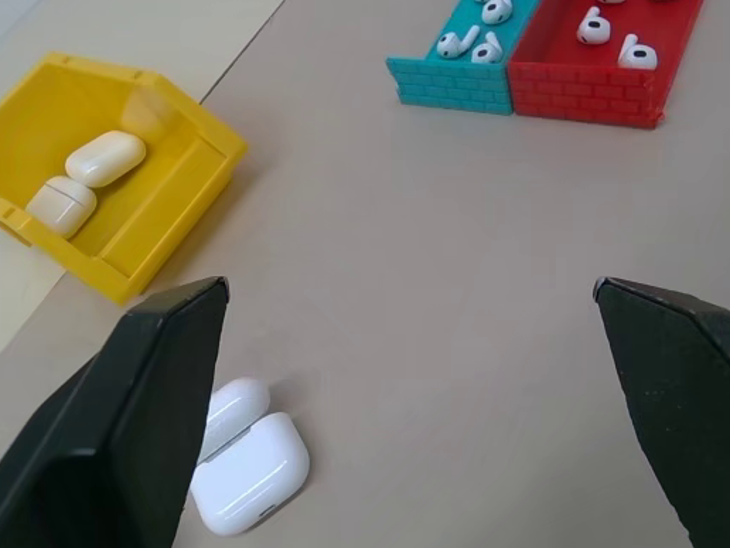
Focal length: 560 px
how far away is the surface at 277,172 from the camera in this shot 340 millimeters
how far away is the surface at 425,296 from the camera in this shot 259 millimeters
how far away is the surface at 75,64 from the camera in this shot 354 millimeters
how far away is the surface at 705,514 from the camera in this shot 71 millimeters
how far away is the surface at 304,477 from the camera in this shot 231 millimeters
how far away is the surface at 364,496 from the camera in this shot 220 millimeters
